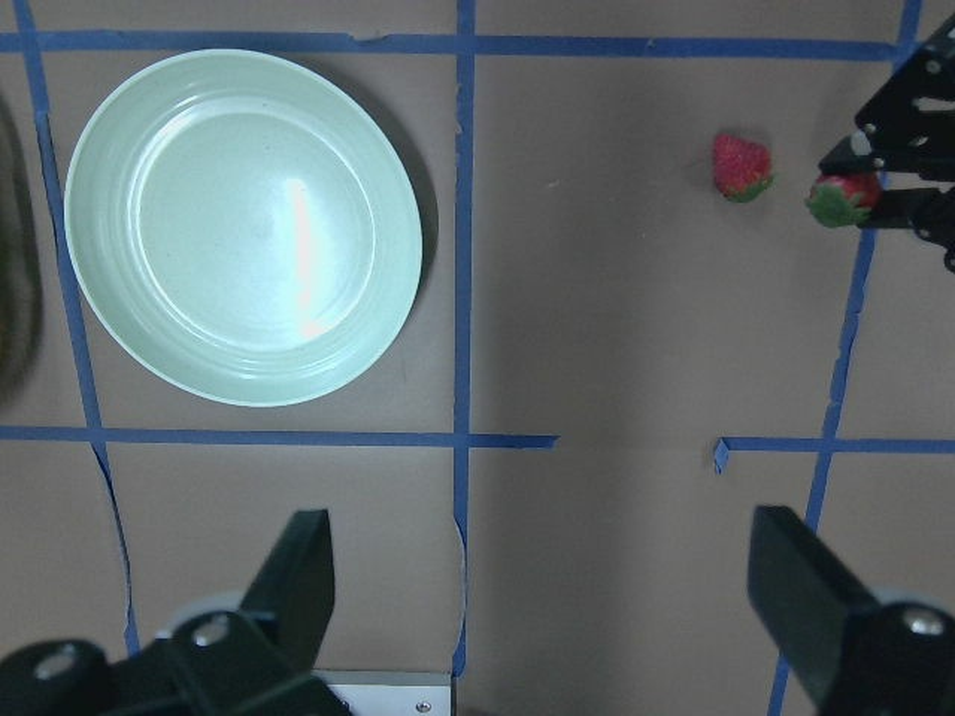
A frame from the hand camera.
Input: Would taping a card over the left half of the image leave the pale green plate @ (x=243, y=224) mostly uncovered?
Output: No.
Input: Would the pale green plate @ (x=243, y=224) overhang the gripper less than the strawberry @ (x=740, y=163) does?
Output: No.
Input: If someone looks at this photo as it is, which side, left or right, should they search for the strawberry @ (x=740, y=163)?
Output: Right.
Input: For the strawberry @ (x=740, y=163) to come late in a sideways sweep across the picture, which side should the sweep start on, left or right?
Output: Left.
